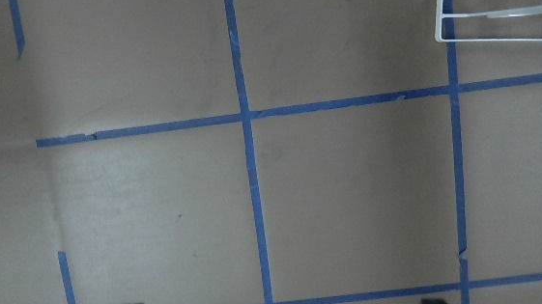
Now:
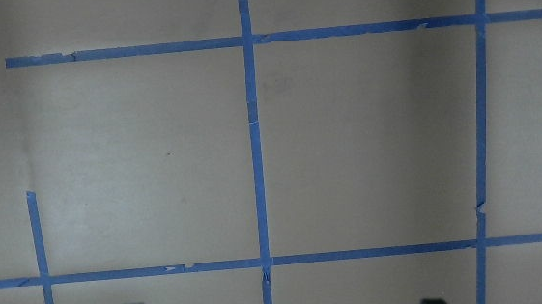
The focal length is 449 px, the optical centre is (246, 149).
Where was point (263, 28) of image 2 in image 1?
[259, 105]
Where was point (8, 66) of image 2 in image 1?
[38, 146]
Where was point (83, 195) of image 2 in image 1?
[107, 253]
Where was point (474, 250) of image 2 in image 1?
[459, 292]
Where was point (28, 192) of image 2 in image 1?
[59, 252]
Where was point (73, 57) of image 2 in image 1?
[95, 136]
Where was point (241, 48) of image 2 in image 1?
[240, 123]
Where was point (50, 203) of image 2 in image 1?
[79, 261]
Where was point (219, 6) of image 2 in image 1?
[220, 87]
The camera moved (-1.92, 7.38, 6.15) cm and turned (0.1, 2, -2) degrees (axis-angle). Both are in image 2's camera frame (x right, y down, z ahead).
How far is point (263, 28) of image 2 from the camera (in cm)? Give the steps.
In image 1: (259, 105)
Lens distortion: small
Corrected for the turn = (259, 105) rotated by (-0.1, -2, 2) degrees = (245, 106)
Parallax in y = 106 − 28 = 78 px
Pixels from centre = 106 − 149 = -43 px
Depth = (focal length × move down − pixels from centre × move ahead) / parallax = (449 × 7.38 − (-43) × 6.15) / 78 = (3313.62 − (-264.45)) / 78 = 3578.07 / 78 = 45.9 cm
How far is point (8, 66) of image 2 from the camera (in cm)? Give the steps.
In image 1: (38, 146)
Lens distortion: small
Corrected for the turn = (38, 146) rotated by (-0.1, -2, 2) degrees = (19, 139)
Parallax in y = 139 − 66 = 73 px
Pixels from centre = 139 − 149 = -10 px
Depth = (focal length × move down − pixels from centre × move ahead) / parallax = (449 × 7.38 − (-10) × 6.15) / 73 = (3313.62 − (-61.5)) / 73 = 3375.12 / 73 = 46.2 cm
